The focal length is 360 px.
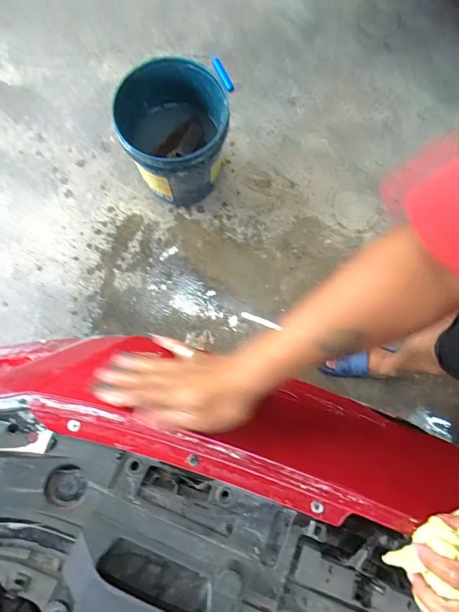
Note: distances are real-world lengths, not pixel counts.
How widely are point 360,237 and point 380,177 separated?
0.25 m

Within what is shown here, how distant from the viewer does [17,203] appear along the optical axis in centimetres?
128.9

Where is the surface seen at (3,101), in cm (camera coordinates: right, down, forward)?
(-88.5, -79.8, 139.4)

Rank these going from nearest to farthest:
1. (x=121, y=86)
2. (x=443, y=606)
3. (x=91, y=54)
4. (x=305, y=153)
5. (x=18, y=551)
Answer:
(x=443, y=606) → (x=18, y=551) → (x=121, y=86) → (x=305, y=153) → (x=91, y=54)

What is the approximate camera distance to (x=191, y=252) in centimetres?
123.9

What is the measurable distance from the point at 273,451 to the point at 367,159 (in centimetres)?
123.2

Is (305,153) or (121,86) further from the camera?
(305,153)

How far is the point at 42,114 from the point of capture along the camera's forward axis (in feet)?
4.53

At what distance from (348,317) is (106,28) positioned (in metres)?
1.67

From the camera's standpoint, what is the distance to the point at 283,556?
414mm

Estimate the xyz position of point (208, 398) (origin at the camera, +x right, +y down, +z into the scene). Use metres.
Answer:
(-0.022, 0.097, 0.374)

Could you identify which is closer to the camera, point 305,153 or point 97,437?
point 97,437

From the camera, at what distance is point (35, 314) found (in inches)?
47.29

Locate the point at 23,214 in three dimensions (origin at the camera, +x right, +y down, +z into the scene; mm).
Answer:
(-734, -325, 1273)

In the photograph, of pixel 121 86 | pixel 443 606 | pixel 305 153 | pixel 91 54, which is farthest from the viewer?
pixel 91 54

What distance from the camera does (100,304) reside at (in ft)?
3.94

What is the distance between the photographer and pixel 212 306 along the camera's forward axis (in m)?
1.21

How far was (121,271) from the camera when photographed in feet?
4.04

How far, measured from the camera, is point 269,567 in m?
0.41

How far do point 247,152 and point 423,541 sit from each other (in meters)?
1.25

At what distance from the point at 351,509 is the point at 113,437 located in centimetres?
28.9

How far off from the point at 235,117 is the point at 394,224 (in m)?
0.71

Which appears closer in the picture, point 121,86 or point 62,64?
point 121,86
